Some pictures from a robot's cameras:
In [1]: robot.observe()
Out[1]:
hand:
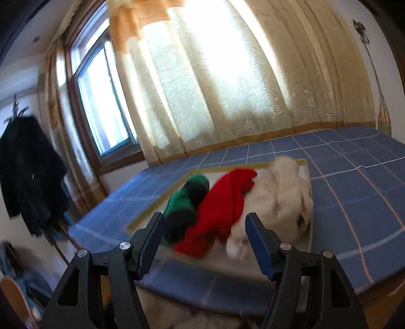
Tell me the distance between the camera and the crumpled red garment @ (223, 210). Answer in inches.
7.9 inches.
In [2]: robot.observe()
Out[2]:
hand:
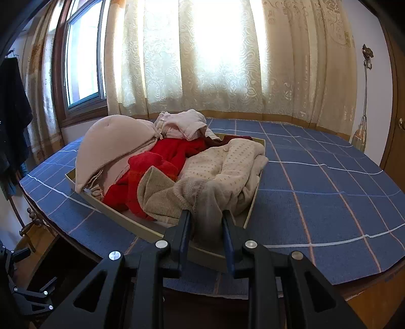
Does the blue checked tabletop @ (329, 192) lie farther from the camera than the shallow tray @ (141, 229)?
Yes.
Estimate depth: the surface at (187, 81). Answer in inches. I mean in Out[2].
21.0 inches.
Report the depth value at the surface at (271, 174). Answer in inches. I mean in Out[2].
9.6 inches.
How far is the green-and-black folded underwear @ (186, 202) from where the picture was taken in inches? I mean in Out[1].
8.3 inches.
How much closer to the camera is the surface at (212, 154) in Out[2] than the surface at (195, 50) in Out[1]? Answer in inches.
9.9 inches.
